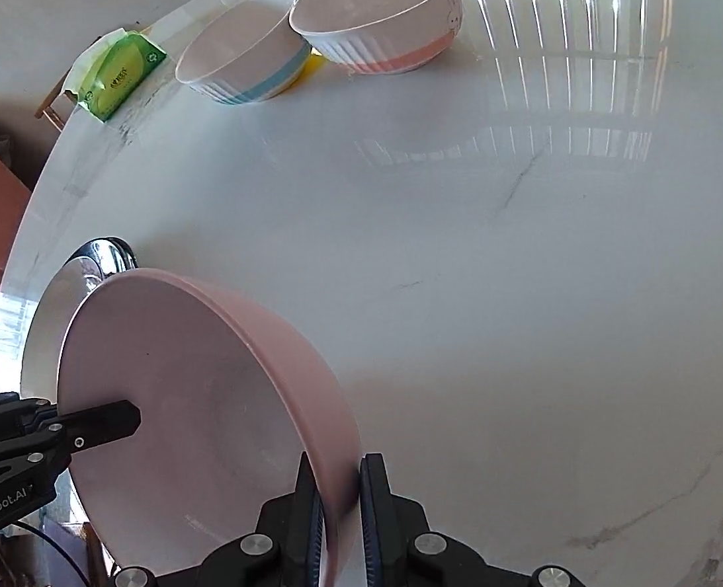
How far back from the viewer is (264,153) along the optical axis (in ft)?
0.923

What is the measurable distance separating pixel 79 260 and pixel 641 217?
39.8cm

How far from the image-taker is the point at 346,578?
0.163 metres

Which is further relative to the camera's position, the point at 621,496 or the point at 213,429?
the point at 213,429

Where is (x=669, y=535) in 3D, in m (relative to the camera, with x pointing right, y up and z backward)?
(0.136, -0.095, -0.114)

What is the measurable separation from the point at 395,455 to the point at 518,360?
0.232 ft

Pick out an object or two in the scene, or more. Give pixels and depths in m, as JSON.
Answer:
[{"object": "pink bowl", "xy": [209, 402], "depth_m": 0.177}]

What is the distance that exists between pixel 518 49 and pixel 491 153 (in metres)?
0.099

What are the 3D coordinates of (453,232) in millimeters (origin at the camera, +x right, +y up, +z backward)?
(46, 32, -202)

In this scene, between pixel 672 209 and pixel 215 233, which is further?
pixel 215 233

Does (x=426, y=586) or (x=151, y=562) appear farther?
(x=151, y=562)

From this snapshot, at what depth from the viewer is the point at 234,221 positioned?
0.884 ft

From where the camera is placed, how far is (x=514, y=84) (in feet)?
0.714

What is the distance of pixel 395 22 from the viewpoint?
0.629ft

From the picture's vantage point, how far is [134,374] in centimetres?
17.0

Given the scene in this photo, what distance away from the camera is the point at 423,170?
221mm

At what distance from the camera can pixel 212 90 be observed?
0.267 meters

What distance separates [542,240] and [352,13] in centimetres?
22.2
